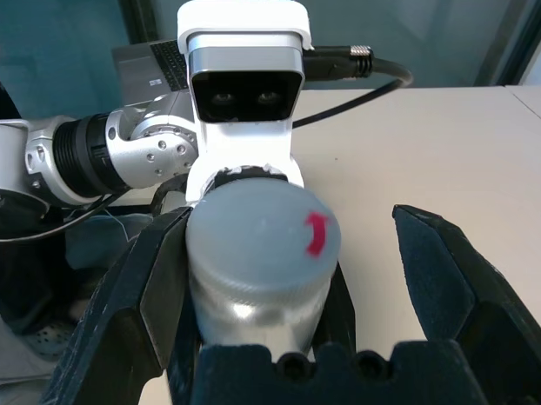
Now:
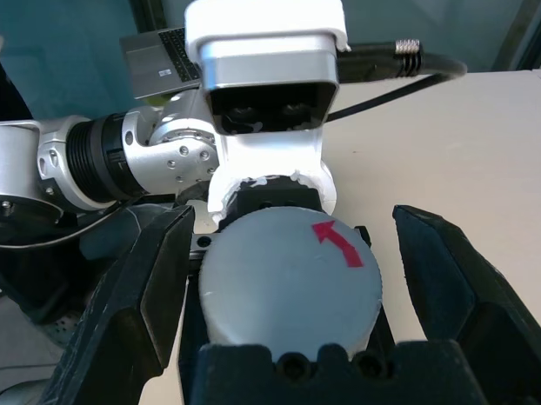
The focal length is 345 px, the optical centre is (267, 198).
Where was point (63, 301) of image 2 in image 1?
[47, 310]
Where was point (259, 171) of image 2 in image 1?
[235, 162]
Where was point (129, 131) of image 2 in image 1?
[112, 127]
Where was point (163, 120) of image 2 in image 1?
[145, 116]
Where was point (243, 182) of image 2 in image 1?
[219, 172]
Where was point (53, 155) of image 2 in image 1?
[40, 150]
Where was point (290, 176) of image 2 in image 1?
[262, 167]
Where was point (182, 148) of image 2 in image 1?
[160, 142]
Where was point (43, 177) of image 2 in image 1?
[30, 172]
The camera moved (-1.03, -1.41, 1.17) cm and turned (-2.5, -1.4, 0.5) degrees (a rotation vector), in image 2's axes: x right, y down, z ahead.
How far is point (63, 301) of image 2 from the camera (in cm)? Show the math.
In image 1: (47, 310)
Lens distortion: small
Without the rotation = (47, 310) rotated by (2.5, 1.4, -0.5) degrees = (62, 294)
Parallax in y = 294 - 301 = -7 px, too small to triangulate
Depth by eye ≈ 94.7 cm
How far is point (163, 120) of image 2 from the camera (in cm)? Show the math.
In image 1: (145, 116)
Lens distortion: small
Without the rotation = (145, 116) rotated by (2.5, 1.4, -0.5) degrees = (152, 102)
Parallax in y = 102 - 120 = -18 px
Pixels from centre = 102 - 198 = -96 px
Depth = (focal length * move down - pixels from centre * move ahead) / parallax = (345 * (-1.41) - (-96) * 1.17) / (-18) = (-486.45 - (-112.32)) / (-18) = -374.13 / (-18) = 20.8 cm
